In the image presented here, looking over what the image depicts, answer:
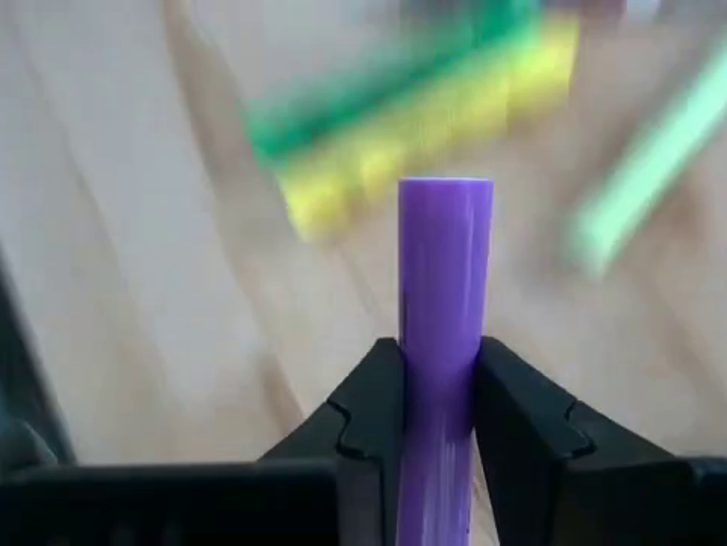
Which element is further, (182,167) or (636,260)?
(182,167)

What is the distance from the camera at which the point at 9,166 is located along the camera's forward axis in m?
0.234

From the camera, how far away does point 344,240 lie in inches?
7.51

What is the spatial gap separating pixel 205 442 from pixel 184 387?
23 millimetres

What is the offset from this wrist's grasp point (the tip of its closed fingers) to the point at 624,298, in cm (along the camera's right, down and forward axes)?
(7.3, -1.0, 5.6)

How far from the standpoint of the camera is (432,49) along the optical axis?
18.1 centimetres

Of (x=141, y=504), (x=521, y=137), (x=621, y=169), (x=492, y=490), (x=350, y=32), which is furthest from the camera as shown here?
(x=350, y=32)

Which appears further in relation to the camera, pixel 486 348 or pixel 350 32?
pixel 350 32

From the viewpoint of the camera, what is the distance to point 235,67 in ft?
0.707

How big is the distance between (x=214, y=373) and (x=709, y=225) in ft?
0.620

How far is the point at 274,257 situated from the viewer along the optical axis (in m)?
0.196

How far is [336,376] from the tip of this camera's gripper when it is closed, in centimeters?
8.1

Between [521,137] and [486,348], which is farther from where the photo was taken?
[521,137]

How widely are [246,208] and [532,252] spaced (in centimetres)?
11.4

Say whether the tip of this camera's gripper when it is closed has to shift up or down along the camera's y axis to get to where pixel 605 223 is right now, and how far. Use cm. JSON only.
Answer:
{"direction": "up", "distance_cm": 3.5}

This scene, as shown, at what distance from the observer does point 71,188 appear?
224mm

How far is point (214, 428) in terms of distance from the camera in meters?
0.190

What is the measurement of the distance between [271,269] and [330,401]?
125 millimetres

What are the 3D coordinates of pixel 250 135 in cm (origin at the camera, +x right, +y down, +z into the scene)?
(-4.3, -5.2, 19.0)

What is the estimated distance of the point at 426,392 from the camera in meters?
0.087

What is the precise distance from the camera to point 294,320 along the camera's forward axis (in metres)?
0.190

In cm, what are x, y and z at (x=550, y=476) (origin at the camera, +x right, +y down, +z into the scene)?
(2.3, 2.6, 6.0)

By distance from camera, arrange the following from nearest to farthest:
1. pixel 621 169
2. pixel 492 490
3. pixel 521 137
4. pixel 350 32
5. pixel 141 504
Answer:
1. pixel 141 504
2. pixel 492 490
3. pixel 621 169
4. pixel 521 137
5. pixel 350 32

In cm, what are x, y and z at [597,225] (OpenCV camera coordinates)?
(7.6, -1.6, 15.5)

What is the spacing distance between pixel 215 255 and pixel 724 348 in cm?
18.9

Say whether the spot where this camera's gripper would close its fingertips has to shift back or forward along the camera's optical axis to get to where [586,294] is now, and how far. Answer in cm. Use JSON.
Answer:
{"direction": "forward", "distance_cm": 5.9}

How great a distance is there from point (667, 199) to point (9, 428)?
0.874 feet
